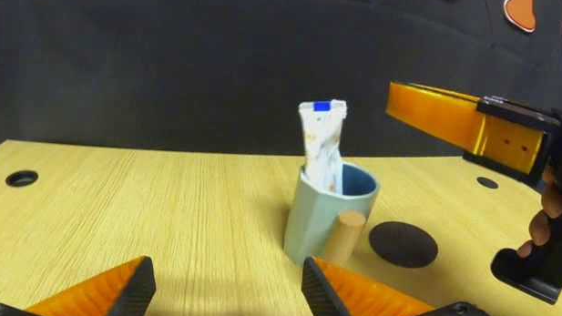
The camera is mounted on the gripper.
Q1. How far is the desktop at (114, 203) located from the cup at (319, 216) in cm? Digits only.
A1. 26.9

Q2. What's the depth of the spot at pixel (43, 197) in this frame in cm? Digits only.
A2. 31.1

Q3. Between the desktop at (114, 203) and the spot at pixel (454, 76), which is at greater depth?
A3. spot at pixel (454, 76)

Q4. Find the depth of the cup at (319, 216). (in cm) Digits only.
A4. 27.0

